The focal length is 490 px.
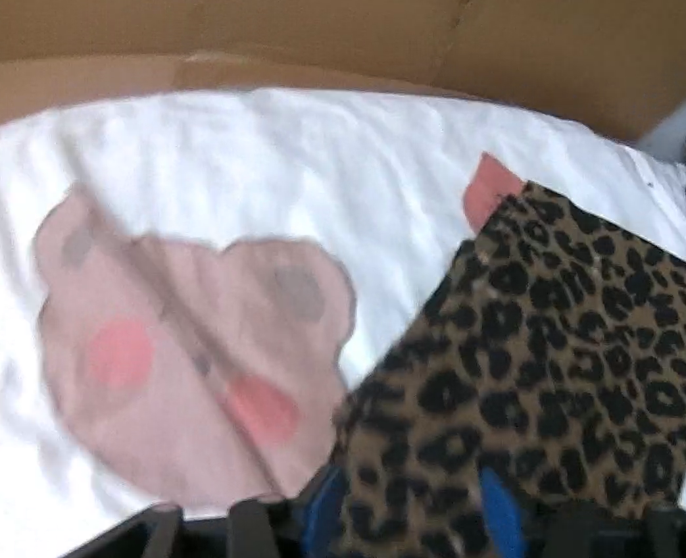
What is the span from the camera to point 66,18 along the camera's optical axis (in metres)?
0.340

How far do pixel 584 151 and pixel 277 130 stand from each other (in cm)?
23.3

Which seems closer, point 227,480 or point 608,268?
point 227,480

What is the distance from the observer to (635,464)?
0.734ft

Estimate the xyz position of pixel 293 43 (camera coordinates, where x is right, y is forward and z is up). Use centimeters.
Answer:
(-4.6, 37.1, 19.3)

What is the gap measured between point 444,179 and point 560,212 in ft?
0.262

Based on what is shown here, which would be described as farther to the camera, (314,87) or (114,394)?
(314,87)

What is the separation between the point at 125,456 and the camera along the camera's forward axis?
190 mm

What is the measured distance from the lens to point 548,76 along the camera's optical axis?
36.5 cm

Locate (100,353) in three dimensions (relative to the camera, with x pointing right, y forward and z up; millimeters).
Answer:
(-115, 211, -29)

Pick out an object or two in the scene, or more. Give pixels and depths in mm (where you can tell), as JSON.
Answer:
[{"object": "folded leopard-print garment", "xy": [552, 371]}, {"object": "white printed bedsheet", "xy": [218, 161], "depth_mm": 281}]

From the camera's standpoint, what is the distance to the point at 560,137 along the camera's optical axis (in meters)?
0.354

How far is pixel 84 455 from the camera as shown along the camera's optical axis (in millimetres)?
188

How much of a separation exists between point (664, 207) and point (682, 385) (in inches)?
6.57

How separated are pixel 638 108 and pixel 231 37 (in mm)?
351

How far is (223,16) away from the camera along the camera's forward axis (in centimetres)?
35.1

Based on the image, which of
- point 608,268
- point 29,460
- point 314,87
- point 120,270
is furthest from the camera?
point 314,87

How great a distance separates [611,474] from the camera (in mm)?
218
